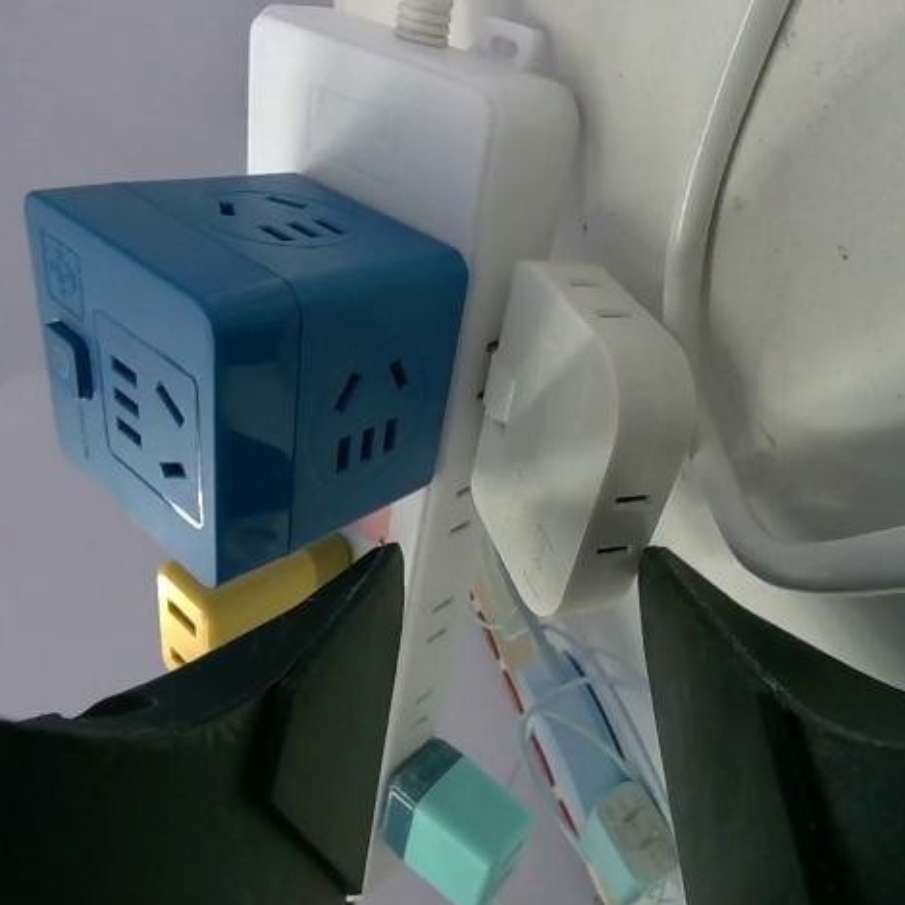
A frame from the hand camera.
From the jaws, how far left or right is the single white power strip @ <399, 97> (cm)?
left: 2.3 cm
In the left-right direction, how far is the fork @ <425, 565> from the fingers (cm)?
not in the image
